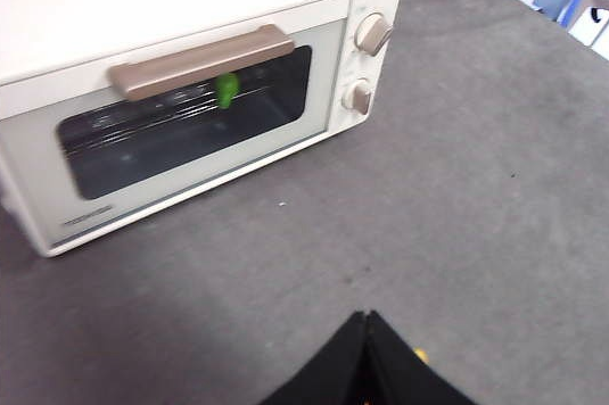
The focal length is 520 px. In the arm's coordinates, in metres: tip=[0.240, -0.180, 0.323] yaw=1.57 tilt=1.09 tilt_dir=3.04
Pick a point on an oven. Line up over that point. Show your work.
Oven: at (196, 121)
Spot straight below the gripper: below the picture
Offset right in the picture ≈ -0.113 m
Offset up in the picture ≈ 0.299 m
Picture right, in the arm's axes = (cos(yaw), sin(yaw)) = (cos(1.57), sin(1.57)) = (0.001, 1.000)
Picture up, in the arm's axes = (-sin(yaw), cos(yaw)) = (-1.000, 0.001)
Move = offset right · picture right + offset up · picture up = -0.113 · (0.001, 1.000) + 0.299 · (-1.000, 0.001) = (-0.299, -0.113) m
New position = tip + move = (0.240, -0.180) + (-0.299, -0.113) = (-0.059, -0.293) m
Length of the move = √((-0.299)² + (-0.113)²) = 0.320 m
Lined up before moving (within 0.02 m)? 0.320 ≥ 0.02, so no
